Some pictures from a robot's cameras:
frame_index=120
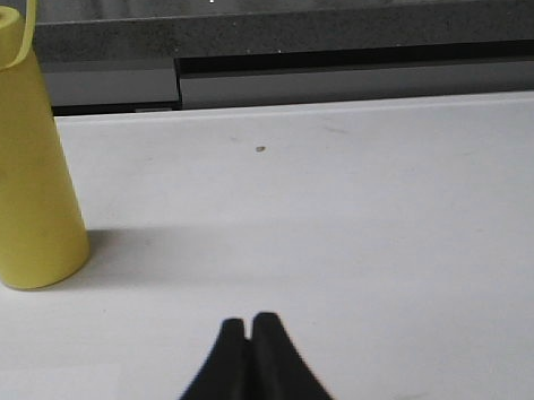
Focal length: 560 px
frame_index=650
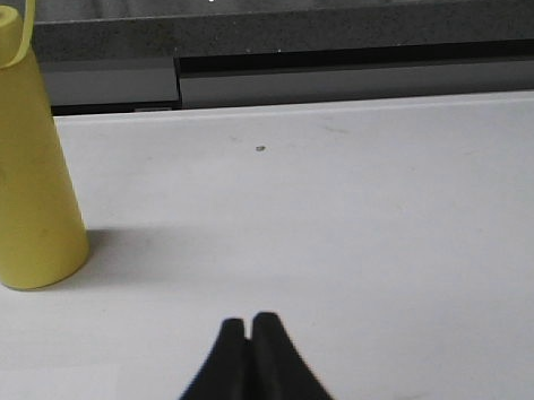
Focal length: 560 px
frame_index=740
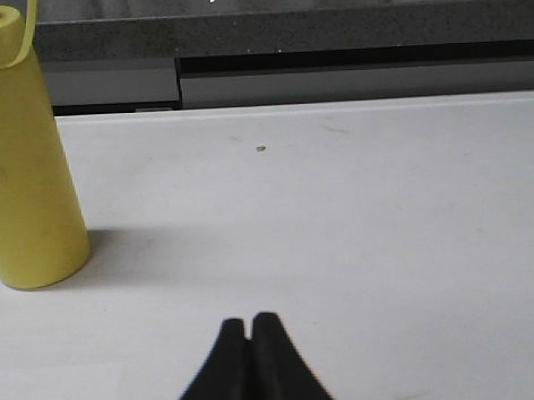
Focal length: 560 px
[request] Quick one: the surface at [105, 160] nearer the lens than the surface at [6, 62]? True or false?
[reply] False.
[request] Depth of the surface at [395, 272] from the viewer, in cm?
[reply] About 35.5 cm from the camera.
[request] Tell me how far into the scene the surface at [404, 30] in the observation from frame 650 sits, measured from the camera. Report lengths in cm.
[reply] Roughly 52.4 cm.
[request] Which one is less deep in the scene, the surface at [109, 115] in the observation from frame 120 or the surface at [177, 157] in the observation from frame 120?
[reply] the surface at [177, 157] in the observation from frame 120
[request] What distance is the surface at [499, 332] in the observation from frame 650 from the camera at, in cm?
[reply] 31.0 cm, roughly.
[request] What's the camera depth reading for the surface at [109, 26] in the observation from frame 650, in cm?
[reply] 51.8 cm from the camera.
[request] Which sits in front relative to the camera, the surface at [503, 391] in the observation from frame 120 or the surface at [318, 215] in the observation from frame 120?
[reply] the surface at [503, 391] in the observation from frame 120
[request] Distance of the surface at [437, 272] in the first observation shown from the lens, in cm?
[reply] 35.3 cm from the camera.
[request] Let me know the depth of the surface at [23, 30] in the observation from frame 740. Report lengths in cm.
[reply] 28.5 cm.
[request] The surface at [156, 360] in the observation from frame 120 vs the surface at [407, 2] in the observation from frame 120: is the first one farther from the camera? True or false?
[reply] False.
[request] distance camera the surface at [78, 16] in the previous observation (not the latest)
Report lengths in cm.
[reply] Maybe 53.1 cm.
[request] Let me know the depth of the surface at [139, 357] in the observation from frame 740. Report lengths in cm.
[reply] Estimated at 30.5 cm.
